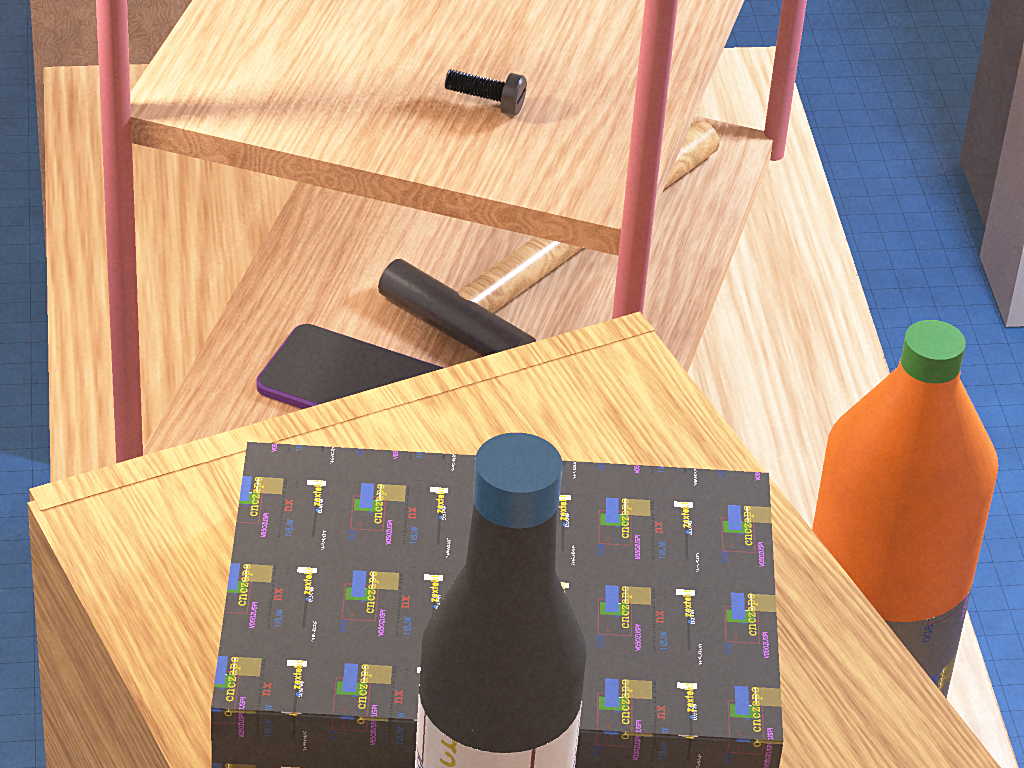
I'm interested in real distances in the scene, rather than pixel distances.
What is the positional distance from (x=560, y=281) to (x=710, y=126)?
0.177 metres

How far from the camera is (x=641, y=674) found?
1.223 metres

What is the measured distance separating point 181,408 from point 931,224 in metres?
1.345

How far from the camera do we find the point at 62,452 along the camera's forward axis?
1.840 metres

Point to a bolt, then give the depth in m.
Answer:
(491, 89), 1.639 m

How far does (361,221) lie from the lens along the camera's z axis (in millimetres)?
1995

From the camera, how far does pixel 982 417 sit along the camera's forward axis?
110.79 inches

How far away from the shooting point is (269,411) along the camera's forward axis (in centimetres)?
185.2

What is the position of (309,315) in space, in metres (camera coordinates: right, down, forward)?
(-0.130, -0.044, 1.921)

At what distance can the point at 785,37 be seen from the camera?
2.030 meters

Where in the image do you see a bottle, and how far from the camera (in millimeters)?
(505, 627), 1055 millimeters

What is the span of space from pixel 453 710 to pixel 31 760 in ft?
4.672

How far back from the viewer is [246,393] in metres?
1.863

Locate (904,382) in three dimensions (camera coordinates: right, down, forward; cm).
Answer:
(19.5, -0.1, 149.3)

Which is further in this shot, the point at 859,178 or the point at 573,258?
the point at 859,178

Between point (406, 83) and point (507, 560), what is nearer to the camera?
point (507, 560)

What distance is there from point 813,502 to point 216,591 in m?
0.634

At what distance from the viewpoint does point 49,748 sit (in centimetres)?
142.7

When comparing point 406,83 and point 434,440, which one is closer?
point 434,440
